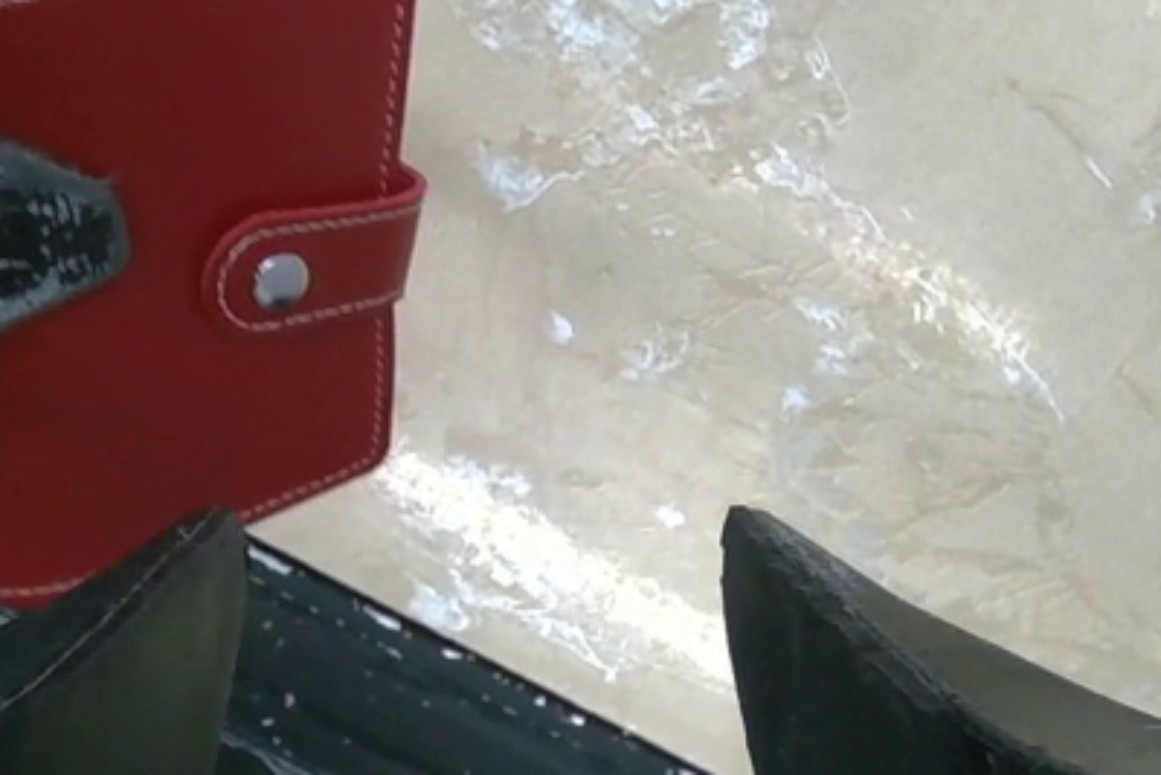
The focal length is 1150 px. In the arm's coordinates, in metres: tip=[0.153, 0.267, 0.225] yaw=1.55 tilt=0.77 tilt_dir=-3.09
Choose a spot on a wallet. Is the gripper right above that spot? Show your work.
Wallet: pixel (207, 62)
Going straight down, the gripper lands at: (532, 382)
Offset right in the image ≈ -0.035 m
Offset up in the image ≈ 0.062 m
Image right, in the arm's axes = (cos(yaw), sin(yaw)) = (cos(1.55), sin(1.55)) = (0.021, 1.000)
Image up, in the arm's axes = (-sin(yaw), cos(yaw)) = (-1.000, 0.021)
Move = offset right · image right + offset up · image up = -0.035 · (0.021, 1.000) + 0.062 · (-1.000, 0.021) = (-0.063, -0.034) m
Goal = tip + move = (0.153, 0.267) + (-0.063, -0.034) = (0.090, 0.233) m
Length of the move = √((-0.063)² + (-0.034)²) = 0.072 m
Lined up (within 0.02 m)? 0.072 ≥ 0.02, so no
